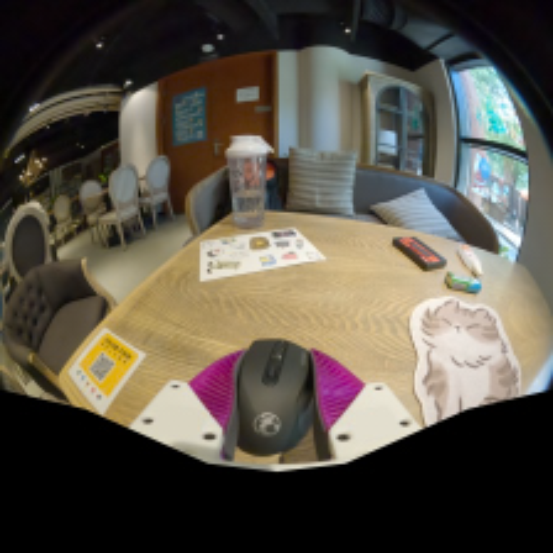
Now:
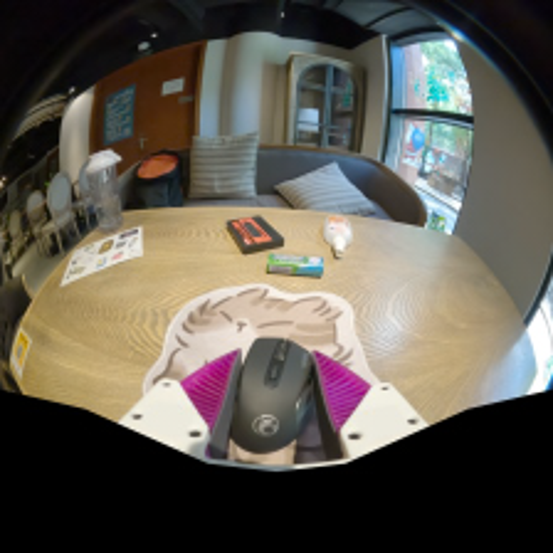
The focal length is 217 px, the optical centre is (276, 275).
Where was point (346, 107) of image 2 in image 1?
[415, 130]
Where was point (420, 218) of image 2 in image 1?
[494, 246]
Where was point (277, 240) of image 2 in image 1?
[442, 261]
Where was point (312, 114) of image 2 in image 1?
[390, 137]
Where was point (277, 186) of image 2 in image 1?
[374, 206]
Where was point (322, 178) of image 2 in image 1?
[414, 203]
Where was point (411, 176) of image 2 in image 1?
[480, 206]
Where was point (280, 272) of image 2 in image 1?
[457, 289]
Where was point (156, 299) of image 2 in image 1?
[380, 306]
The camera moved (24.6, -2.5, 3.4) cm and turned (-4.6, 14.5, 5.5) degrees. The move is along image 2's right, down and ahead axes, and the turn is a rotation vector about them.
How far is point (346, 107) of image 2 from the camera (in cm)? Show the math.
In image 1: (415, 130)
Lens distortion: too large to triangulate
Estimated depth: about 187.6 cm
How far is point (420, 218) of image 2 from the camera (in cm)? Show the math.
In image 1: (494, 246)
Lens distortion: too large to triangulate
Estimated depth: about 95.0 cm
